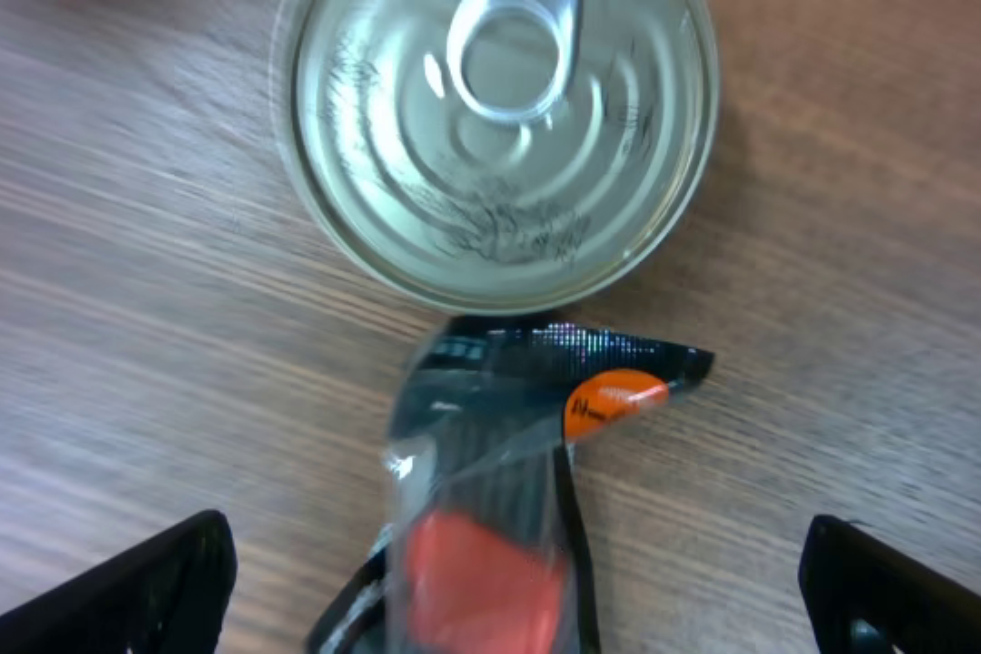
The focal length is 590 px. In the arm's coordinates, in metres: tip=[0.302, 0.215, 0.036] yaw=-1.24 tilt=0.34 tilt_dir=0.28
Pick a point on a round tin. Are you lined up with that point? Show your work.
Round tin: pixel (496, 124)
Spot straight below the gripper: (515, 496)
Error right in the image ≈ -0.004 m
Error up in the image ≈ 0.069 m
Image right, in the arm's axes = (cos(yaw), sin(yaw)) = (cos(-1.24), sin(-1.24)) = (0.325, -0.946)
Image up, in the arm's axes = (-sin(yaw), cos(yaw)) = (0.946, 0.325)
Move = error right * image right + error up * image up = -0.004 * (0.325, -0.946) + 0.069 * (0.946, 0.325) = (0.064, 0.026) m
Target = tip + move = (0.302, 0.215) + (0.064, 0.026) = (0.366, 0.241) m
Distance to move = sqrt(0.064^2 + 0.026^2) = 0.069 m
Lined up (within 0.02 m)? 0.069 >= 0.02, so no
